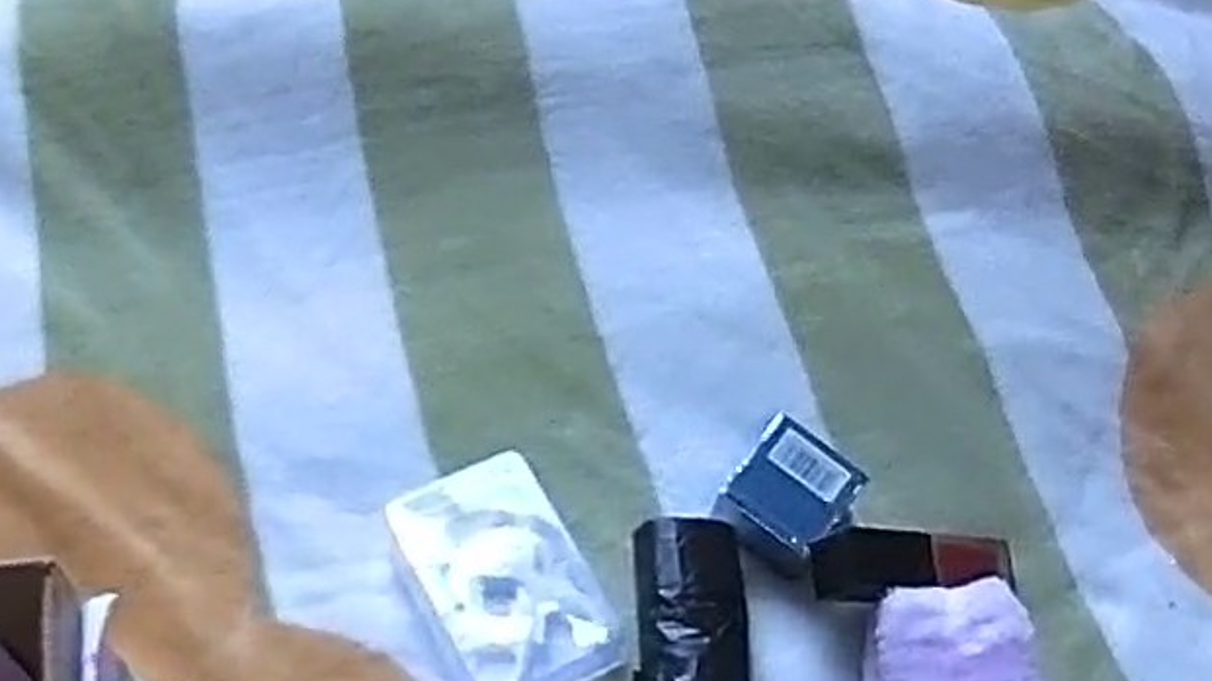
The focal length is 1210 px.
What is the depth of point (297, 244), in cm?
44.7
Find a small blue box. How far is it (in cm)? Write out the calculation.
Position in the image: (789, 496)
Opposite edges: (752, 551), (828, 445)
Apparent span = sqrt((828 - 752)^2 + (551 - 445)^2) = 130 px
Actual span: about 4.4 cm
Distance = focal length * actual span / apparent span = 1210 * 4.4 / 130 = 41.0 cm
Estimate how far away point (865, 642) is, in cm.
40.3
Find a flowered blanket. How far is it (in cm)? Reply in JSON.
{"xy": [127, 127], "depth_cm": 44.4}
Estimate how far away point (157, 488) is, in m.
0.400
